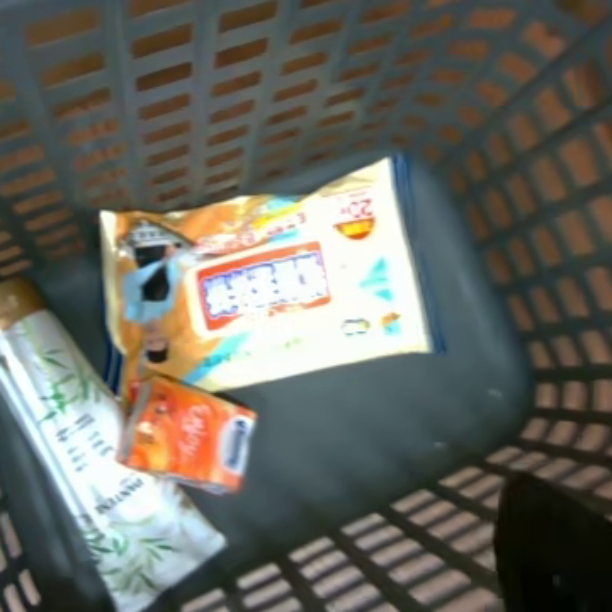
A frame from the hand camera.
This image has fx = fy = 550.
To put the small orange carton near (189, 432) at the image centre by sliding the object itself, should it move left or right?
right
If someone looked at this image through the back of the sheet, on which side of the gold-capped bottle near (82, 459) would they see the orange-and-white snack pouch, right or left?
left
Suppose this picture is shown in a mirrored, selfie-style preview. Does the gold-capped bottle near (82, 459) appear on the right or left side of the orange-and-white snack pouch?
right
